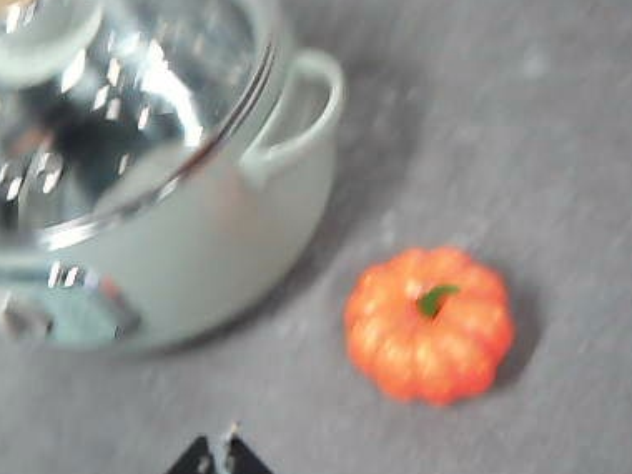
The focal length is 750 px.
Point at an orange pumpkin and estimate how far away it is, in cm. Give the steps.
Location: (428, 320)
Edge pixels: (345, 325), (513, 325)
Span in pixels = 513 - 345 = 168 px
Actual span ≈ 8.0 cm
Distance = focal length × actual span / span in pixels = 750 × 8.0 / 168 = 35.7 cm
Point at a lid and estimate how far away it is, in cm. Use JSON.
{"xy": [29, 125], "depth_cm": 51.9}
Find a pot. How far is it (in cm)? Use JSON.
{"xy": [113, 142], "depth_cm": 54.2}
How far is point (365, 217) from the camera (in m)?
0.469
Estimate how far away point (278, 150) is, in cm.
35.7
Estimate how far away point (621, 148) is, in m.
0.428
